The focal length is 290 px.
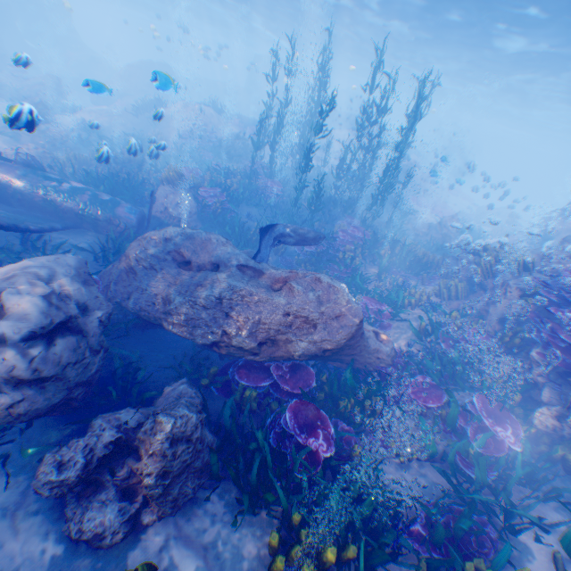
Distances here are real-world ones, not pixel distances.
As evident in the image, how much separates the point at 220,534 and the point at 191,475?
914 mm

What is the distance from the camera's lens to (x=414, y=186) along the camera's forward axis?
107ft

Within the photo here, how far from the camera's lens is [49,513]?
3.95m

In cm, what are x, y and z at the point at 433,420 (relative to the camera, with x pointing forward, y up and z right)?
(566, -268, 293)

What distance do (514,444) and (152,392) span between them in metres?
6.47

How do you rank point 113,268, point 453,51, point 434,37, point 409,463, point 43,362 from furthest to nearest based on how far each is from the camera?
point 453,51
point 434,37
point 113,268
point 409,463
point 43,362

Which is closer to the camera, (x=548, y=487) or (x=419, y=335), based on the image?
(x=548, y=487)

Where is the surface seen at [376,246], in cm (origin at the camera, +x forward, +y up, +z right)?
(1258, 171, 399)

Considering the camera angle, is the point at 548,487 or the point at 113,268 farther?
the point at 113,268

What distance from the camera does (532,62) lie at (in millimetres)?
22250

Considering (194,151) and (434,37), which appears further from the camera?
(434,37)

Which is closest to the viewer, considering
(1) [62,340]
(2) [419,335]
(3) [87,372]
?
(1) [62,340]

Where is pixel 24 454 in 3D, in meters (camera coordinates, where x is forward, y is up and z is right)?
(4.34, -2.57, -3.97)

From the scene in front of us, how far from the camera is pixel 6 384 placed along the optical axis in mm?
3650

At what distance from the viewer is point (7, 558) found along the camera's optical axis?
3631 millimetres

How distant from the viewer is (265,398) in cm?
613

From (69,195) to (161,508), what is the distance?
948cm

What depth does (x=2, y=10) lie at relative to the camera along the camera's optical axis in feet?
91.5

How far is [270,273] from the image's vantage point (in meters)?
6.60

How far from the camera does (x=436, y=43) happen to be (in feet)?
79.3

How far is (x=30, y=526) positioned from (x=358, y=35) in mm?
38371

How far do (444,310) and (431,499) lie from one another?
20.9ft

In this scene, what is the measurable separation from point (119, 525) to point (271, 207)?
42.9ft
